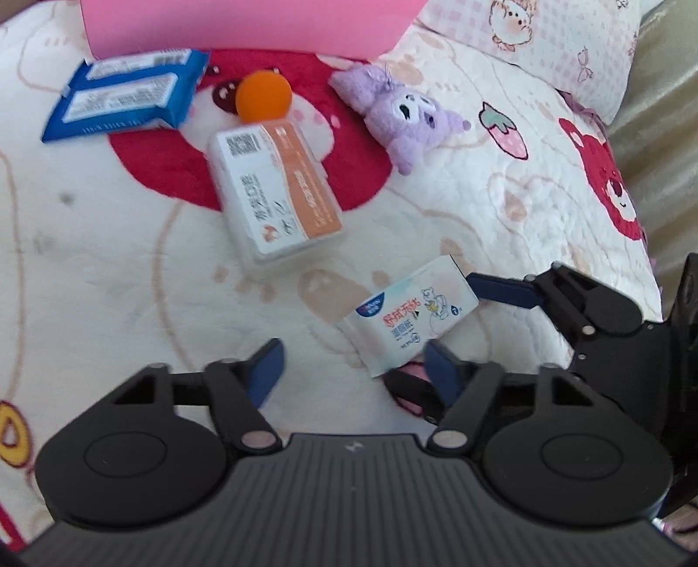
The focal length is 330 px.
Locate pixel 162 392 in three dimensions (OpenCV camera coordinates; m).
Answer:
(-0.049, 0.032, 0.068)

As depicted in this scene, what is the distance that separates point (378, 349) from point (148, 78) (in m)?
0.231

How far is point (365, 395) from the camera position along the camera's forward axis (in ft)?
0.565

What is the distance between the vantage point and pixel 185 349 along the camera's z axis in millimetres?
148

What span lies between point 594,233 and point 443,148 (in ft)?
0.805

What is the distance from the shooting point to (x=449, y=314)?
194 millimetres

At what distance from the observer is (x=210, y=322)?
0.158m

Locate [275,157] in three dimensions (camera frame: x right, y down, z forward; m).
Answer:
(-0.043, -0.062, 0.171)

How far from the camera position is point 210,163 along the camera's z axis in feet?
0.544

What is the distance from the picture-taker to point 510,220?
272 millimetres

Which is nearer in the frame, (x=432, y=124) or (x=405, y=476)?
(x=405, y=476)

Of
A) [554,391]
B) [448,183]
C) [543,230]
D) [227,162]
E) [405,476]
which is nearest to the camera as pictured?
[405,476]

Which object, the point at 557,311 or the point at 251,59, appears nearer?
the point at 557,311

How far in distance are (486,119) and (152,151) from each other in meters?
0.325

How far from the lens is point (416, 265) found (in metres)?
0.219

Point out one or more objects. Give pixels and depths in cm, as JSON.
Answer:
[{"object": "tissue pack", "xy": [410, 315], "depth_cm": 18.3}]

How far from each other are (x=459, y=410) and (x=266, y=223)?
123 mm

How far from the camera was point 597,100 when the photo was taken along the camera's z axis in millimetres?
471
